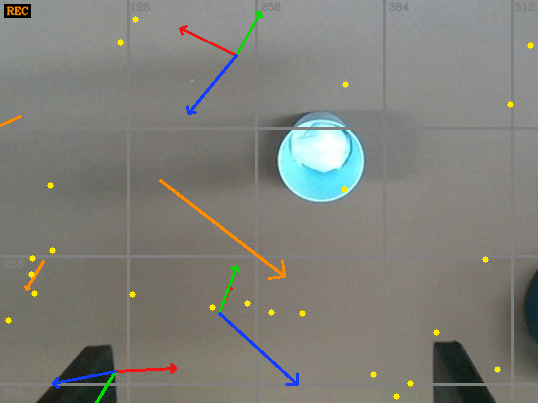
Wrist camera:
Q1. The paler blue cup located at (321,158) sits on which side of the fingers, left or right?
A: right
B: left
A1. A: right

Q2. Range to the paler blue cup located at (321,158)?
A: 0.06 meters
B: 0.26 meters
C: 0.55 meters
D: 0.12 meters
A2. C: 0.55 meters

